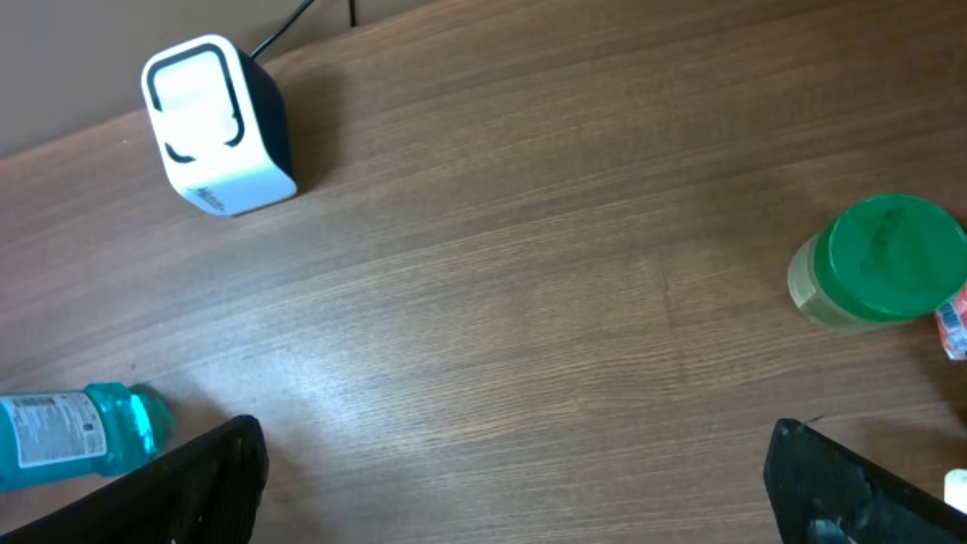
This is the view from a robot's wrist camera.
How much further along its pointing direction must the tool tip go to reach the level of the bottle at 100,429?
About 22.7 cm
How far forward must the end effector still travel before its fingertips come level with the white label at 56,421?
About 21.0 cm
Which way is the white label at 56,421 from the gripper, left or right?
Left
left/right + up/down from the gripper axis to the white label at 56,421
Left: 32.5 cm, down: 19.1 cm
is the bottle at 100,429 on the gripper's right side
No
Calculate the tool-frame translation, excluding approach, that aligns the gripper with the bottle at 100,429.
Left: 31.4 cm, down: 21.4 cm
